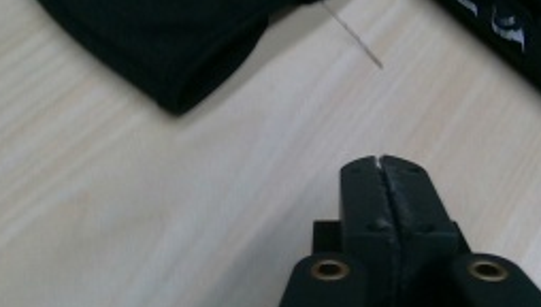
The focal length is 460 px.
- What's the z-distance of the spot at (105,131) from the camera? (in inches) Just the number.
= 5.9
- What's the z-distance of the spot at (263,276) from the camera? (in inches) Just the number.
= 5.0
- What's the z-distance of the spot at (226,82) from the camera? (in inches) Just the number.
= 6.2
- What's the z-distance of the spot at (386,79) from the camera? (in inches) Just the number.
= 6.1
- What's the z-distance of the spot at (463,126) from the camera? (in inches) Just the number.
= 5.7
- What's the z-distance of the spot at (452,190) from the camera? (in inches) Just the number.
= 5.3
